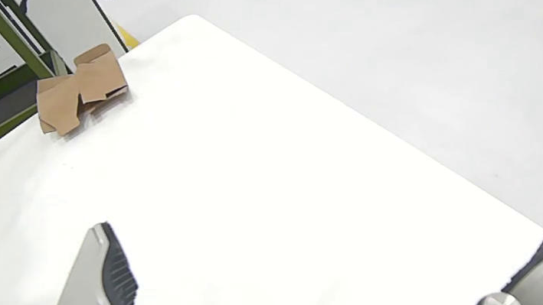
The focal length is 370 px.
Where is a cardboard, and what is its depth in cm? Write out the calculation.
Pixel: (98, 79)
Edge pixels: (39, 115), (118, 66)
Span in the image = sqrt((118 - 39)^2 + (115 - 66)^2) = 93 px
Physical span ≈ 15.3 cm
Depth = focal length * physical span / span in the image = 370 * 15.3 / 93 = 60.9 cm
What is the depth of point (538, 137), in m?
1.14
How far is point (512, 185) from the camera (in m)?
1.06
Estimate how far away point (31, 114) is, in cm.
92.5
